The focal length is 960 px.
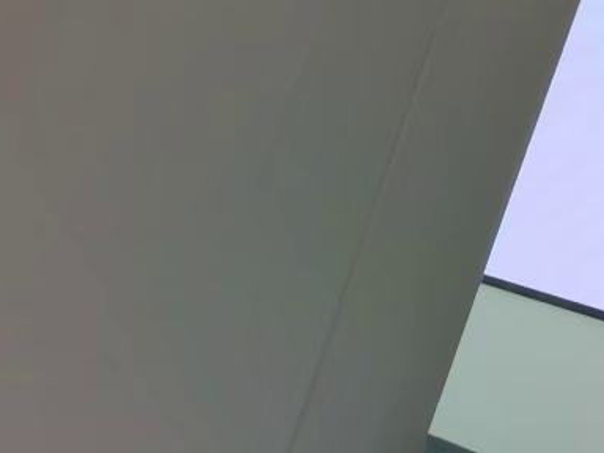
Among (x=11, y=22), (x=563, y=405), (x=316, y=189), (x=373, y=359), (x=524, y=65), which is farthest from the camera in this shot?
(x=563, y=405)

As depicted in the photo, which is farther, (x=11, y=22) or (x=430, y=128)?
(x=430, y=128)

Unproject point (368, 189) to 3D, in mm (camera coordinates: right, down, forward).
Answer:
(45, -25, 648)

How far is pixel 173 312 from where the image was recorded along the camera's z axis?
48.7 cm

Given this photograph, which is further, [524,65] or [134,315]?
[524,65]

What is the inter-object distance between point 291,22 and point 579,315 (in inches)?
175.58

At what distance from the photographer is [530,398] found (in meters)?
4.735

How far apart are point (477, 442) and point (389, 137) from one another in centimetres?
438.1

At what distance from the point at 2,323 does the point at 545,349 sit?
4.591m

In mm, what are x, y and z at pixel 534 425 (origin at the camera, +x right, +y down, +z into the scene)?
(1156, 993, 4716)

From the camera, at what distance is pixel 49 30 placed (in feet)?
1.201

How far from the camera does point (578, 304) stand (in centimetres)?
469.8

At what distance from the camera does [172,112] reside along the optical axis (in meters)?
0.441

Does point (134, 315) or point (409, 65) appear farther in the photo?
point (409, 65)

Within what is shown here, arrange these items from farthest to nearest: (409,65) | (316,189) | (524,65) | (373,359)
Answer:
(524,65), (373,359), (409,65), (316,189)

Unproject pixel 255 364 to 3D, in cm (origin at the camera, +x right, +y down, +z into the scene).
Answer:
(-2.8, 8.4, 57.7)

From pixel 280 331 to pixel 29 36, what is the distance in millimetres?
283

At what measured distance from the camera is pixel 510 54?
2.750 feet

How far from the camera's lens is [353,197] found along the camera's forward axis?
2.062 ft

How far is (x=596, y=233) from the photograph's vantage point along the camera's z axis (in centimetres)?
471.2

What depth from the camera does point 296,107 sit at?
0.533 metres

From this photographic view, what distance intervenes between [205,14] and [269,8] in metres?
0.051

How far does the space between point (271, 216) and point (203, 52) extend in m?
0.124
